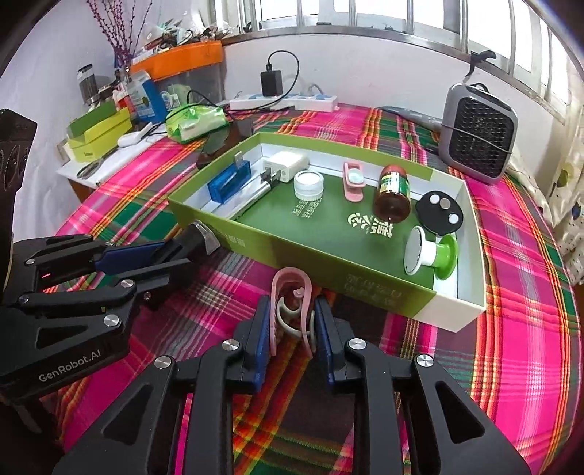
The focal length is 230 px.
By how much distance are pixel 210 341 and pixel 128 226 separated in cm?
17.4

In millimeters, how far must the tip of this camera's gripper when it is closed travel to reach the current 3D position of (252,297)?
30

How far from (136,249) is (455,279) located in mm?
229

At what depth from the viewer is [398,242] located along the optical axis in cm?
16.6

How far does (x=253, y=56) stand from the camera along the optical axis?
471 millimetres

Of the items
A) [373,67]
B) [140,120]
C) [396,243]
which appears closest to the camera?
[396,243]

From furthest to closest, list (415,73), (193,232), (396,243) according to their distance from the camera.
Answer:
(415,73)
(396,243)
(193,232)

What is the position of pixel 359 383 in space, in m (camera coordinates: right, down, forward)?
(0.024, 0.047, 0.064)

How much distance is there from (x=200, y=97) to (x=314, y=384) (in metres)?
0.703

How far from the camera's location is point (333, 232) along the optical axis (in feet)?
0.579

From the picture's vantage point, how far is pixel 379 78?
1.312ft

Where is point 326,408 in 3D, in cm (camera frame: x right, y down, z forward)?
(1.9, 8.7, 9.6)

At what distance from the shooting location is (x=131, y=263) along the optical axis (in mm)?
122

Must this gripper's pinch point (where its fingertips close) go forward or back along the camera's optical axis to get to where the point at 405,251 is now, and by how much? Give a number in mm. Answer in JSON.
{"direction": "forward", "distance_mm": 25}

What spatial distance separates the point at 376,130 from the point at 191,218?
13.54 inches

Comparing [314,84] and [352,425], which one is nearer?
[352,425]

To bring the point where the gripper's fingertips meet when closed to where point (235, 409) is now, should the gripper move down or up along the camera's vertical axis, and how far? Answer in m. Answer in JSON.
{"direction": "down", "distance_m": 0.053}

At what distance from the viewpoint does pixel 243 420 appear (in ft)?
0.303

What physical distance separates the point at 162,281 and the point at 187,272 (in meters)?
0.019

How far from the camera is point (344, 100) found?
0.480 meters

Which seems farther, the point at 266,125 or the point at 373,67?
the point at 373,67

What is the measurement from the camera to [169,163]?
11.57 inches

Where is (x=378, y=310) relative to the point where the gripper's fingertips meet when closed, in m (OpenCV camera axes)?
(0.055, 0.006, 0.003)

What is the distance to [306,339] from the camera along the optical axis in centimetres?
11.0

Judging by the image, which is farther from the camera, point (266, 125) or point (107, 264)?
point (266, 125)

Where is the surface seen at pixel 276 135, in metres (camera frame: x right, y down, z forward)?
(-0.017, -0.127, 0.239)

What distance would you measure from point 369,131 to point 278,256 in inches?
12.28
